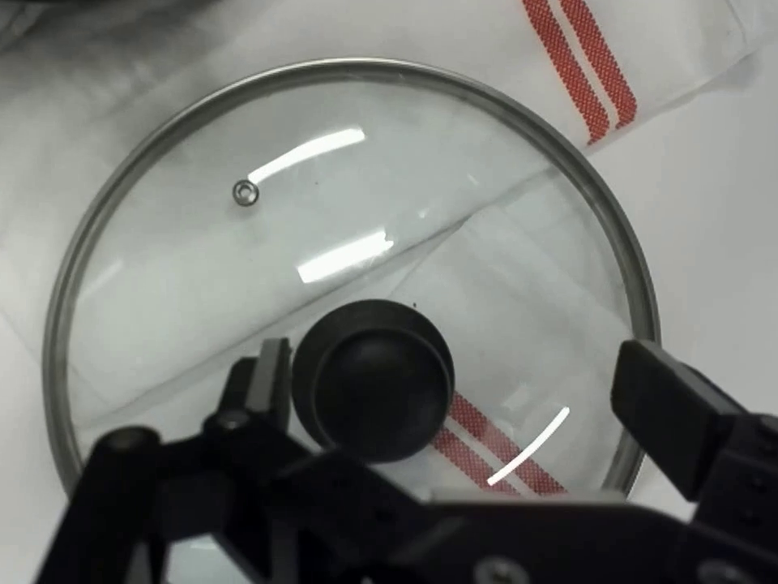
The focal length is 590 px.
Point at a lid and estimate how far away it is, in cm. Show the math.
Pixel: (356, 181)
Edge pixels: (61, 269), (650, 284)
Size in pixels = √((650 − 61)² + (284 − 269)²) = 589 px
Actual size ≈ 24.5 cm
Depth = focal length × actual size ÷ size in pixels = 590 × 24.5 ÷ 589 = 24.5 cm
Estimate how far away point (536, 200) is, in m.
0.259
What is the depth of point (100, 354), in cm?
24.8
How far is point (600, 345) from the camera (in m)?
0.260
